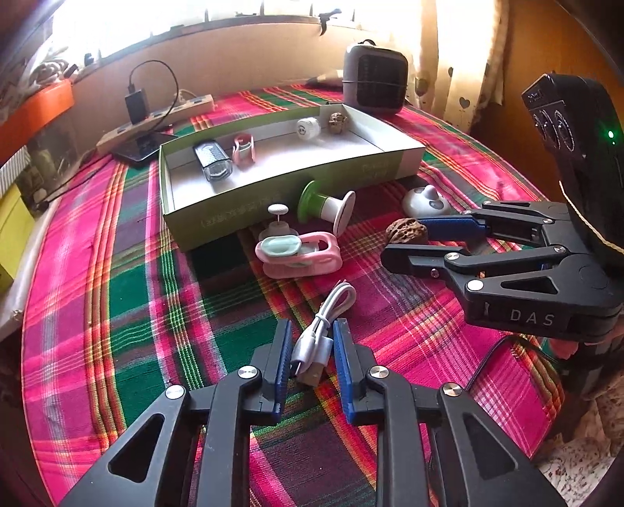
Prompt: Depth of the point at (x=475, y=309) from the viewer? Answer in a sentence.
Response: The point at (x=475, y=309) sits about 8 cm away.

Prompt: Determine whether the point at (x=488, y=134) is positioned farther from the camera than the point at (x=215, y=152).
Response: Yes

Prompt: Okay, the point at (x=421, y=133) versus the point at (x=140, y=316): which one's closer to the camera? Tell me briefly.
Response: the point at (x=140, y=316)

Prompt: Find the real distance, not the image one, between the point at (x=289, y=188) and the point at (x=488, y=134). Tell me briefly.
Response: roughly 110 cm

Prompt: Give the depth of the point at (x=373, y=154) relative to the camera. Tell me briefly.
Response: Around 18 cm.

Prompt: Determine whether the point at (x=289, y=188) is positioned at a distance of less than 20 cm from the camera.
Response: Yes

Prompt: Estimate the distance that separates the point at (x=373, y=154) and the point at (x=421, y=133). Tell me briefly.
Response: Looks like 23 cm.

